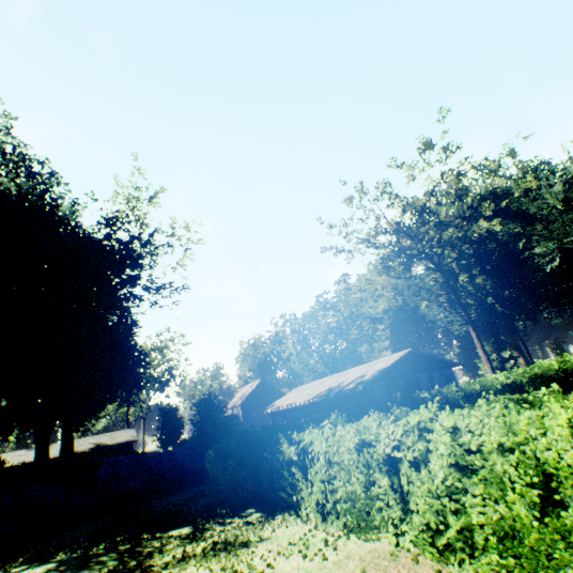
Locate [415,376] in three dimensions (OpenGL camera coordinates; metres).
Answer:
(11.10, -7.89, -28.51)

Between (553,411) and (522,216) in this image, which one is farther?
(522,216)

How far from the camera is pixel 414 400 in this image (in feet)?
60.6

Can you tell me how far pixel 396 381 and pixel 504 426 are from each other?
24.4m

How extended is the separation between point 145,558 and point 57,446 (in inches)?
2184

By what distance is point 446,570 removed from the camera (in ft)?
16.8

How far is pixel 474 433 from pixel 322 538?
14.8 ft

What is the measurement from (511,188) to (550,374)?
140 feet

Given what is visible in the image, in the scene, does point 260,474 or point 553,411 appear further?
point 260,474

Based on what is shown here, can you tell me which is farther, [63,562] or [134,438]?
[134,438]

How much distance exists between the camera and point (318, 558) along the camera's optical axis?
6.58 m

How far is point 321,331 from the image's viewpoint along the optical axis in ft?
177

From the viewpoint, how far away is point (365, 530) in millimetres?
7236

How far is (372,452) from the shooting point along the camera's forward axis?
6.84 meters

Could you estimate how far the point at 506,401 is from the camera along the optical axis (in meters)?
6.07

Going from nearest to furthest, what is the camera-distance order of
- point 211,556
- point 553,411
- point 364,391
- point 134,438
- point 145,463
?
point 553,411, point 211,556, point 145,463, point 364,391, point 134,438

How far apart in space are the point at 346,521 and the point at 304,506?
8.82ft

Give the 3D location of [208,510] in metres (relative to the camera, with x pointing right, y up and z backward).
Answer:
(-2.82, -8.25, -12.14)

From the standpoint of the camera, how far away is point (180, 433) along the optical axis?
44.6 metres

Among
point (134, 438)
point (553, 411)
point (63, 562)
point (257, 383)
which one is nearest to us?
point (553, 411)

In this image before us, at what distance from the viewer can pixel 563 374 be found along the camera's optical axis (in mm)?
25573

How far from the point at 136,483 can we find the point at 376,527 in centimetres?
1716

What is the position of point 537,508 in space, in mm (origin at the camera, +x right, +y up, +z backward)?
(3527, -3135, -4488)
